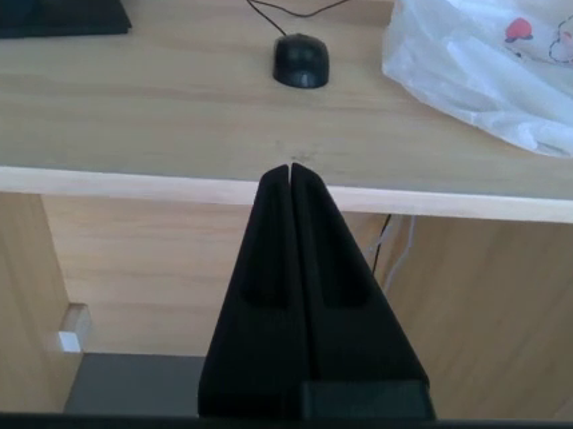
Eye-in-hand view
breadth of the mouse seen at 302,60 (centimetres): 5
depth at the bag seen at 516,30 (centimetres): 49
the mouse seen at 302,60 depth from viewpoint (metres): 0.38
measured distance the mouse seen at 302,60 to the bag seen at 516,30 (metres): 0.30
